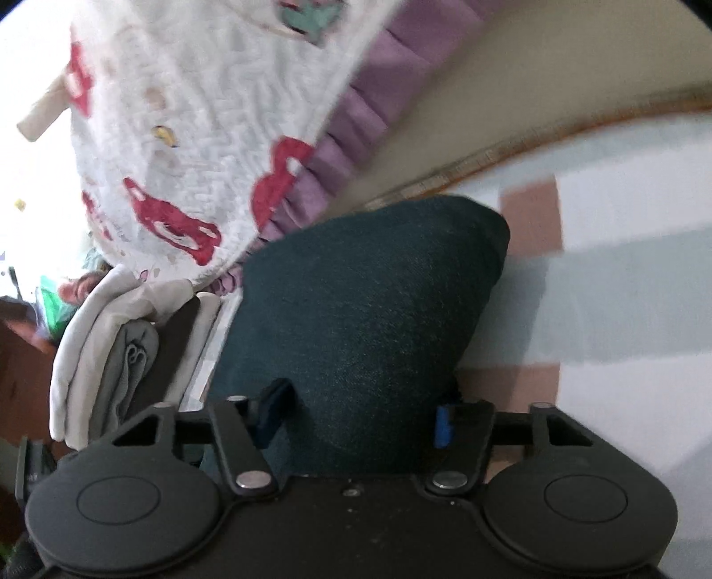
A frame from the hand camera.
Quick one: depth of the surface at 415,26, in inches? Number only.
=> 6.0
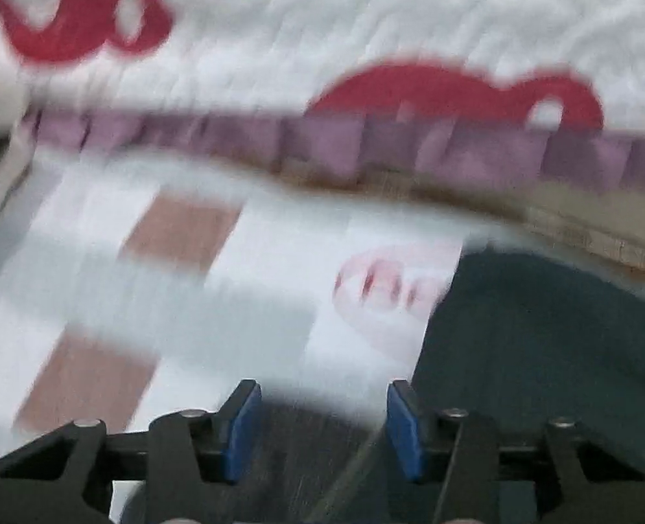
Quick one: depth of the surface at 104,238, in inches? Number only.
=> 12.9
